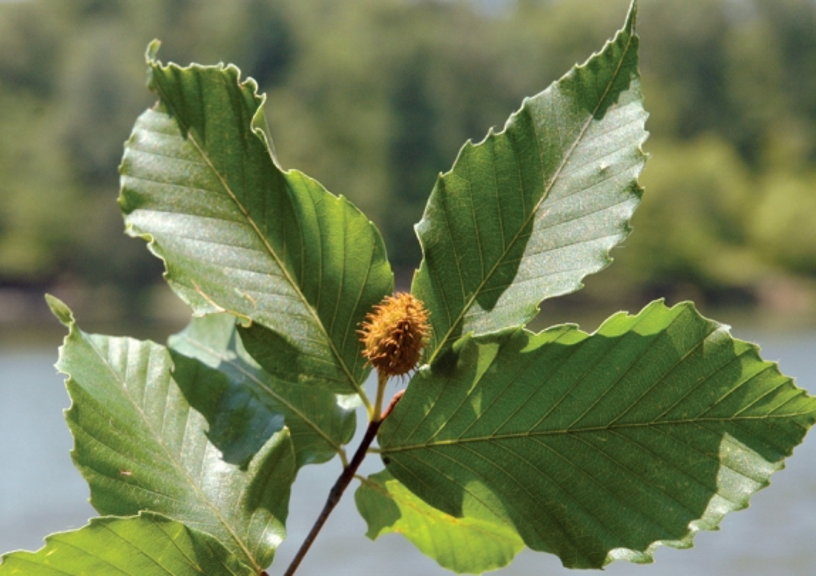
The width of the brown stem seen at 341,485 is 3 millimeters.
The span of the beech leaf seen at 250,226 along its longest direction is 92 millimeters.
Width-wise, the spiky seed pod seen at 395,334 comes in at 15 millimeters.
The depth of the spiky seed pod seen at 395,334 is 319 millimeters.
